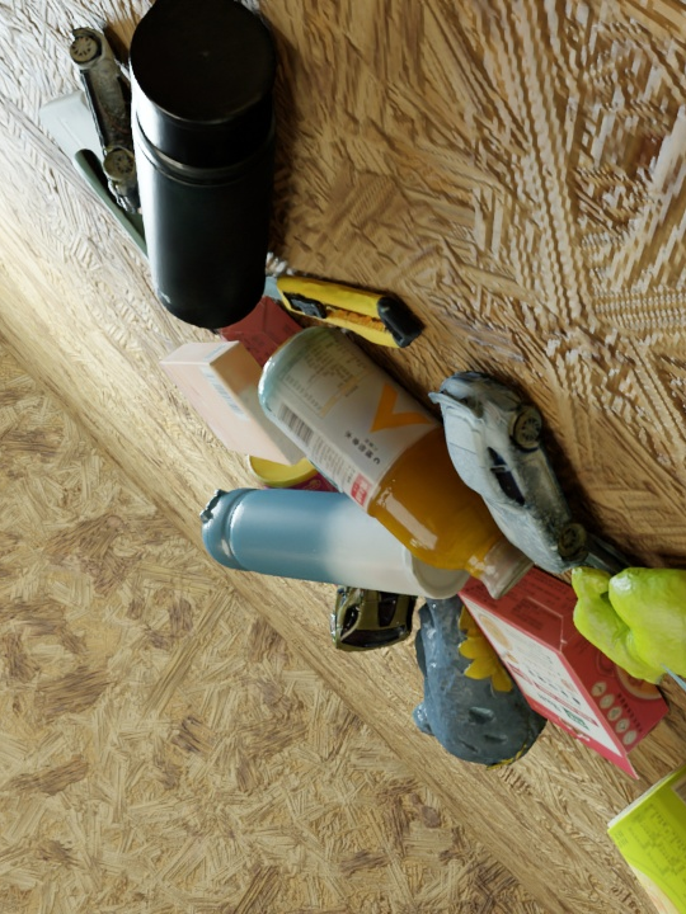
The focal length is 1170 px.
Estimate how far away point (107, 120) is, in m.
0.635
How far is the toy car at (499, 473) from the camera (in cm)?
58.2
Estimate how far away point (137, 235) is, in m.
0.784
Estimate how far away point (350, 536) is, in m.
0.761
